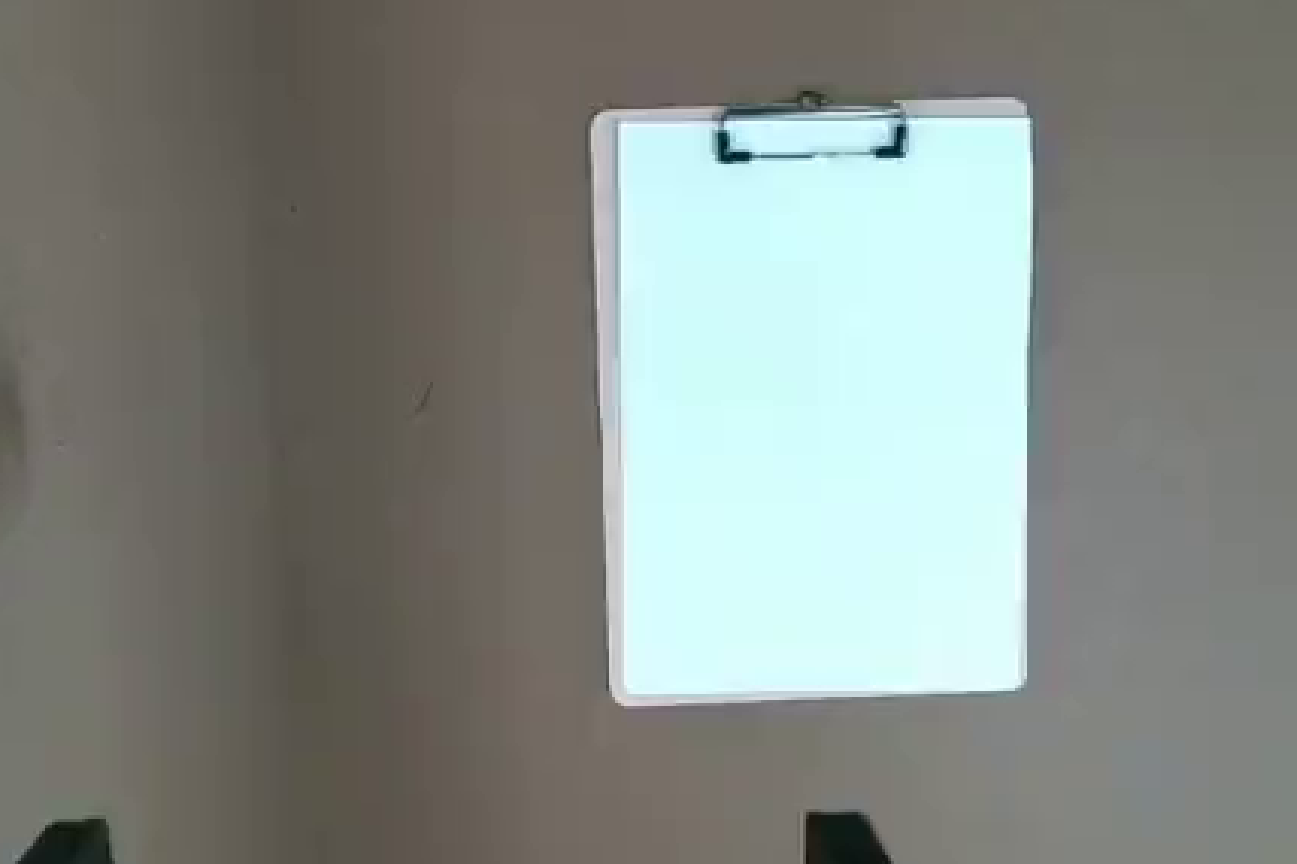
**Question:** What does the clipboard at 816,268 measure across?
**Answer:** 220 millimeters

